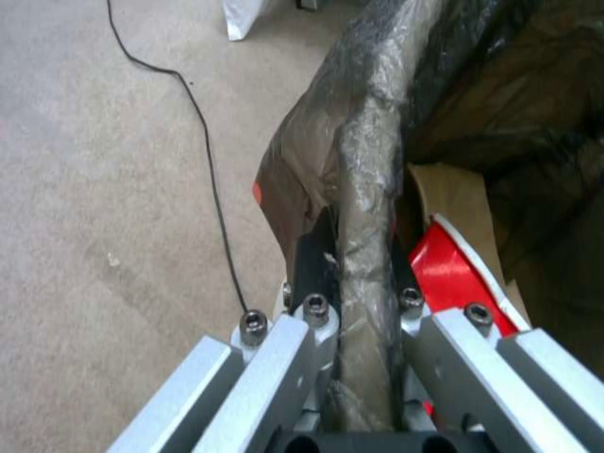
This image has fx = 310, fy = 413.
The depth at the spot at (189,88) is 76.5 cm.
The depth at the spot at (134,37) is 87.3 cm.
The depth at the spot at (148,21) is 90.8 cm.
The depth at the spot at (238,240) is 57.2 cm.
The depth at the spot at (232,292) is 52.8 cm.
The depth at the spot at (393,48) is 12.6 cm.
